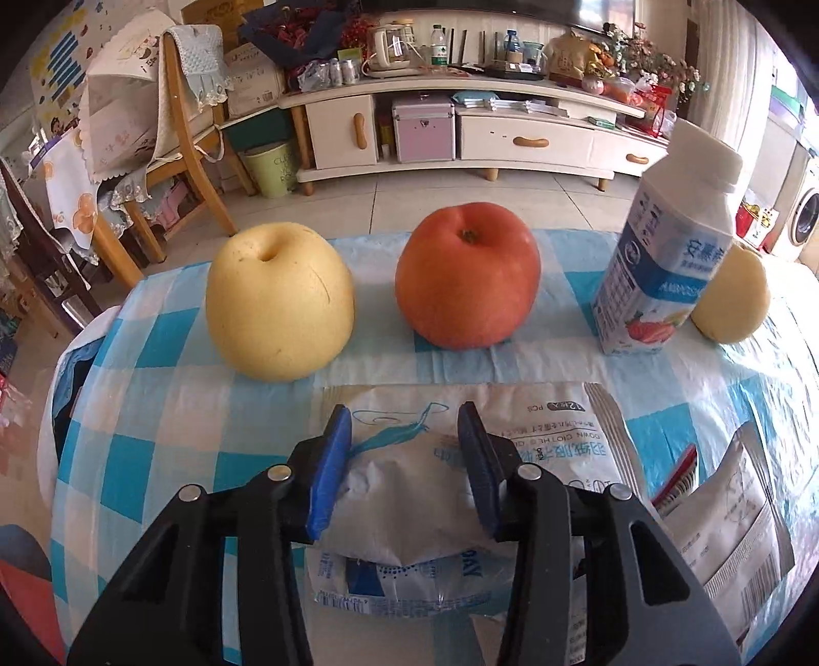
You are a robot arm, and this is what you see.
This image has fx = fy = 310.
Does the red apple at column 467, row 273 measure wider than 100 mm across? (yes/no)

No.

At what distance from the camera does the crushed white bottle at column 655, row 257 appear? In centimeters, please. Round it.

I'd estimate 11 cm.

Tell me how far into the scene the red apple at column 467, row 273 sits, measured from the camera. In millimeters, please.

129 mm, roughly.

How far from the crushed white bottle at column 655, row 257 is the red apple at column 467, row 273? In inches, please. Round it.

It comes to 4 in.

